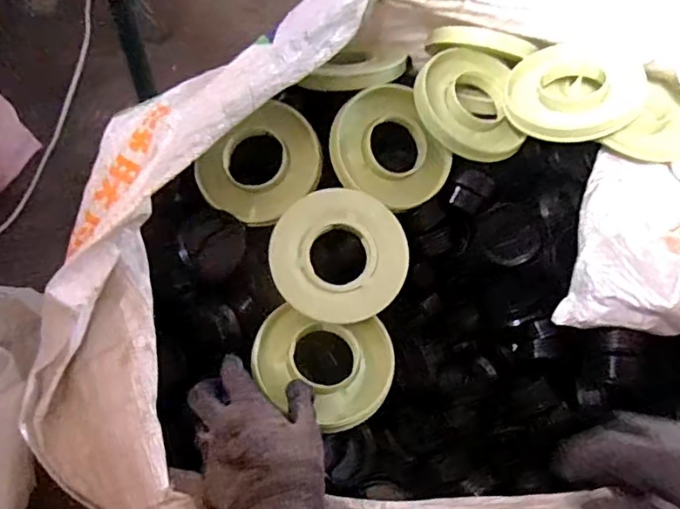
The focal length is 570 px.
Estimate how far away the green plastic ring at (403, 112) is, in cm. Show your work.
Opposite edges: (354, 96), (420, 205)
True size ≈ 13.0 cm
Apparent size = √((420 − 354)² + (205 − 96)²) = 127 px
Depth = focal length × true size / apparent size = 570 × 13.0 / 127 = 58.3 cm
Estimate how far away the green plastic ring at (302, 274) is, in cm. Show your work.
Opposite edges: (268, 255), (409, 255)
True size ≈ 13.6 cm
Apparent size = 409 − 268 = 141 px
Depth = focal length × true size / apparent size = 570 × 13.6 / 141 = 55.0 cm
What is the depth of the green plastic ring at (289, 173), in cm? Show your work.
Opposite edges: (212, 206), (310, 124)
True size ≈ 13.0 cm
Apparent size = √((310 − 212)² + (206 − 124)²) = 128 px
Depth = focal length × true size / apparent size = 570 × 13.0 / 128 = 57.9 cm
